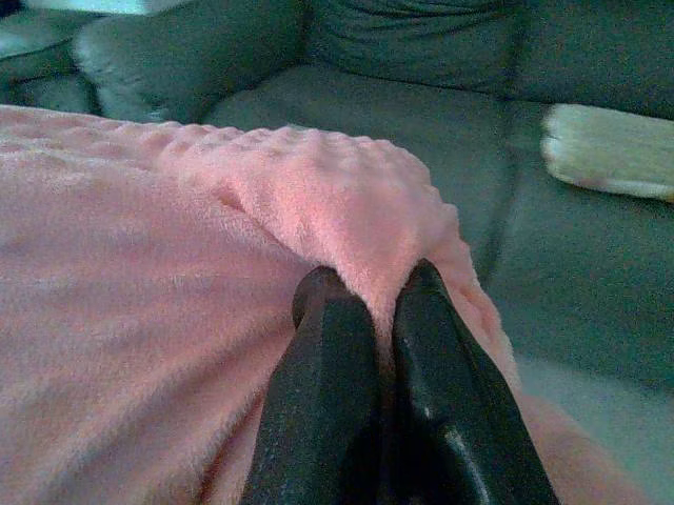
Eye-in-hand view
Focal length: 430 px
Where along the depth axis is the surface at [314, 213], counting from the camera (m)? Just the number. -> 0.093
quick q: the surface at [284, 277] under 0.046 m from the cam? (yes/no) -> no
